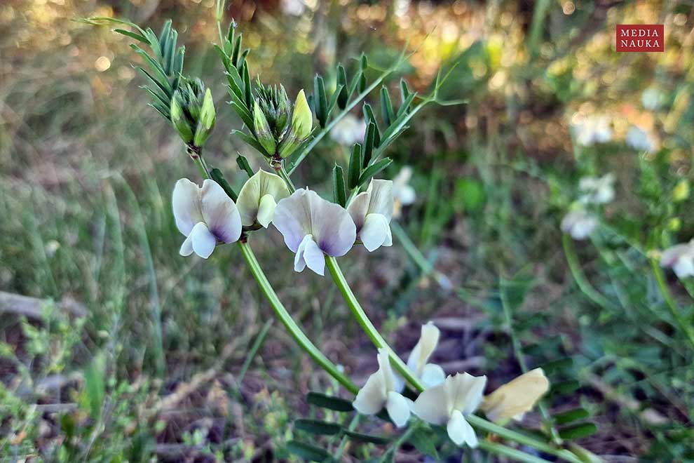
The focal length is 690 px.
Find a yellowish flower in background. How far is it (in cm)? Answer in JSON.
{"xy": [516, 397], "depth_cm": 18.3}
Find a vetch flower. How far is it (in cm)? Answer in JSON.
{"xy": [313, 229], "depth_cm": 16.4}
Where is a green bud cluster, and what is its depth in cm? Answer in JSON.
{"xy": [193, 112], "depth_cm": 15.7}
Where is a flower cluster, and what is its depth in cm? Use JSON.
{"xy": [286, 215], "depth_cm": 16.1}
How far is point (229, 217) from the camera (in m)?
0.161
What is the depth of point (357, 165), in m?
0.165
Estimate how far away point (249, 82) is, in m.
0.164
